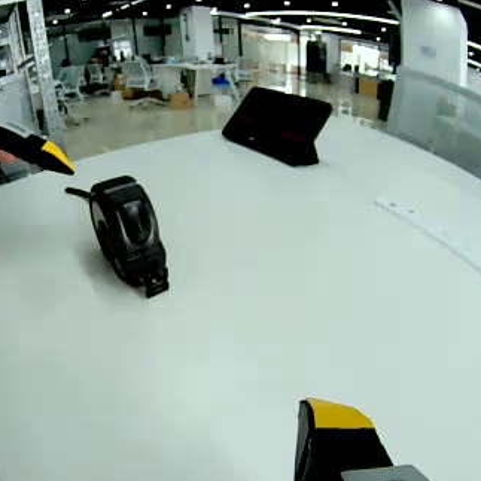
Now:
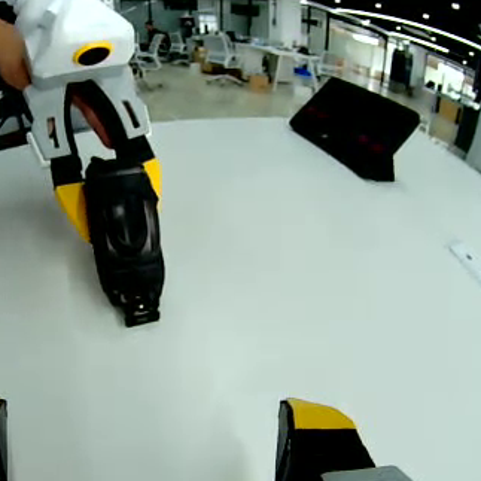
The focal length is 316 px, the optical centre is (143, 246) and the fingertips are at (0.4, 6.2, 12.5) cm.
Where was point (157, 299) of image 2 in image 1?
[164, 275]
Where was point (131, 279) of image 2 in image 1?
[143, 262]
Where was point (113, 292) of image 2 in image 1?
[132, 275]
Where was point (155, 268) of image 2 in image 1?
[160, 251]
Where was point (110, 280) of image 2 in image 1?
[126, 267]
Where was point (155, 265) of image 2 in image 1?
[159, 248]
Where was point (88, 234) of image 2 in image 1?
[97, 239]
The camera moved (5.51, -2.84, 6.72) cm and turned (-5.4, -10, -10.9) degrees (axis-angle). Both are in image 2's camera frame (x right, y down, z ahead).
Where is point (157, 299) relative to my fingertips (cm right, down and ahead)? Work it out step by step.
Match in image 1: (164, 275)
Lens distortion: small
Corrected for the turn = (164, 275) rotated by (5.4, 10, 10.9) degrees = (217, 254)
Shift in x = 217 - 157 = 60 px
Pixels from centre = 217 - 143 = 74 px
Depth = (focal length * move right - pixels from centre * move ahead) / shift = (316 * 5.51 - 74 * 6.72) / 60 = (1741.16 - 497.28) / 60 = 1243.88 / 60 = 20.7 cm
Right of the camera = (x - centre x) * depth / focal length = (157 - 143) * 20.7 / 316 = 0.9 cm
Down from the camera = (y - centre y) * depth / focal length = (299 - 246) * 20.7 / 316 = 3.5 cm
From the fingertips = (right, down, depth) - fingertips = (0.9, 3.5, 20.7) - (0.4, 6.2, 12.5) = (0.5, -2.7, 8.2) cm
Would the fingertips close on that exact spot? no
